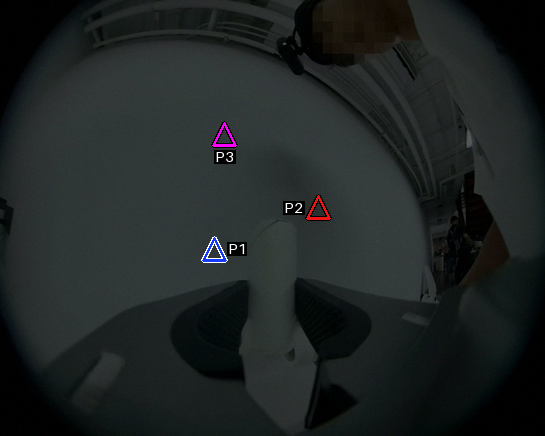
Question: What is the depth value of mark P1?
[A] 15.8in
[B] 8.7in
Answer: B

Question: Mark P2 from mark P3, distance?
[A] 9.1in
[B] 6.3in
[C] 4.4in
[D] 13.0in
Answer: D

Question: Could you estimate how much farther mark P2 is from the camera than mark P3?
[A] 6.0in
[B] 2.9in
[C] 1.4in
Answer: B

